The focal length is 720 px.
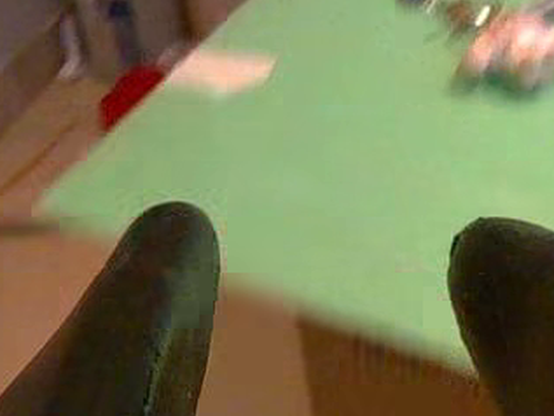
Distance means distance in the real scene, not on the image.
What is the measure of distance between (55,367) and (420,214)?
212mm

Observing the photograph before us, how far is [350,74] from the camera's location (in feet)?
1.104

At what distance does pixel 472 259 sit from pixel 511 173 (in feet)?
0.620

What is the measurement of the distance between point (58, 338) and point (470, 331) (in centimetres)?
5.7

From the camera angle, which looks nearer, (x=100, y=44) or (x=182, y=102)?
(x=182, y=102)

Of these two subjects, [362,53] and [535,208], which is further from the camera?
[362,53]

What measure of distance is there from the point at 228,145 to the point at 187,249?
8.83 inches

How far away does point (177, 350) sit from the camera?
0.073 metres

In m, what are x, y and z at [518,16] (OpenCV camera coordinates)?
(0.120, -0.095, 0.349)

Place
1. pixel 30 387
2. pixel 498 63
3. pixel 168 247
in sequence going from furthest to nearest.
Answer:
pixel 498 63
pixel 168 247
pixel 30 387

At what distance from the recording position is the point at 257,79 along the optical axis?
34.4cm

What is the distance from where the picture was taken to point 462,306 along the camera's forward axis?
3.98 inches

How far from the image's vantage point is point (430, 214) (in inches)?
10.34

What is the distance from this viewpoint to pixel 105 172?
30.5cm

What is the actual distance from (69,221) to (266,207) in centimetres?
7.9

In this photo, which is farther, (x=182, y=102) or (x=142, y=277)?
(x=182, y=102)

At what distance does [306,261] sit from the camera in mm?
254

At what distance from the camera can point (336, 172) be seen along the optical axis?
286mm

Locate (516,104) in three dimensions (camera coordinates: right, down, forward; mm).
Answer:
(104, -45, 306)

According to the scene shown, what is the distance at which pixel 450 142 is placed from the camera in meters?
0.292

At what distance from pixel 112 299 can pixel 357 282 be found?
0.582ft

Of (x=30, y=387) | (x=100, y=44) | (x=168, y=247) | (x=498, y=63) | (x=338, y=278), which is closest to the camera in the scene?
(x=30, y=387)

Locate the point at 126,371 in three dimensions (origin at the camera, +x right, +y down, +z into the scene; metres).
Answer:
(-0.013, 0.015, 0.064)
